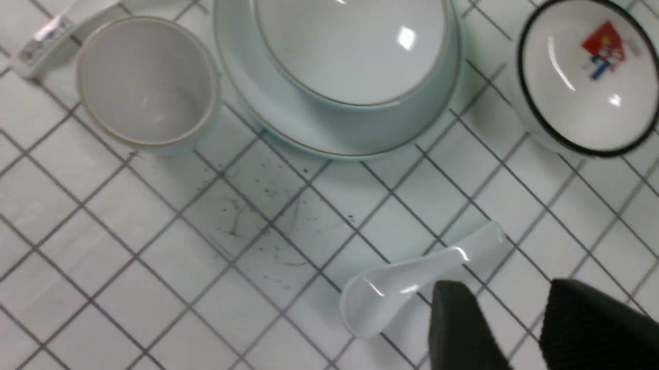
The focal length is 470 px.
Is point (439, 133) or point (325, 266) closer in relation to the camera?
point (325, 266)

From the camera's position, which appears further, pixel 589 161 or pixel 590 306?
pixel 589 161

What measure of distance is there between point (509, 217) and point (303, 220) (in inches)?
6.28

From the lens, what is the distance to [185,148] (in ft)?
0.883

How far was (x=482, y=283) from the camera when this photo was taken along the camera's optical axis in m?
0.351

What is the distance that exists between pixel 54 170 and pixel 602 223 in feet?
1.324

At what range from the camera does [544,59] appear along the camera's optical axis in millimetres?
365

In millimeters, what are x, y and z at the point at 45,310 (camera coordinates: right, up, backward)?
(-186, -74, -297)

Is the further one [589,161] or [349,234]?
[589,161]

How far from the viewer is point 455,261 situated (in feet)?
1.118

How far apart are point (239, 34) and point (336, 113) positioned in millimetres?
87

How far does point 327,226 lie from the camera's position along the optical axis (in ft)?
1.098

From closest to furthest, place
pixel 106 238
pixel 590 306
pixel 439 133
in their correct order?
1. pixel 590 306
2. pixel 106 238
3. pixel 439 133

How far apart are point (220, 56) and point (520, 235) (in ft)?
0.844

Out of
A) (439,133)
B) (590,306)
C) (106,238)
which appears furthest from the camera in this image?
(439,133)

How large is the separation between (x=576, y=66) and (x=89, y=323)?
400mm

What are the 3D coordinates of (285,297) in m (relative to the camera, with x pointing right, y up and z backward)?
(-0.037, -0.072, -0.324)

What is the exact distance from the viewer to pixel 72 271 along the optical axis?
30.2cm

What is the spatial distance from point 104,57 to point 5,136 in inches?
4.17

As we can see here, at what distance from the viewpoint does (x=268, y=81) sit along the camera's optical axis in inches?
12.93

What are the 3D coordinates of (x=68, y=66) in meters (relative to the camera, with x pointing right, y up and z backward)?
(-0.182, 0.086, -0.316)

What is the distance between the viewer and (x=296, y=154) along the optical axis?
33.6cm

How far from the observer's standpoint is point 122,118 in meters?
0.314
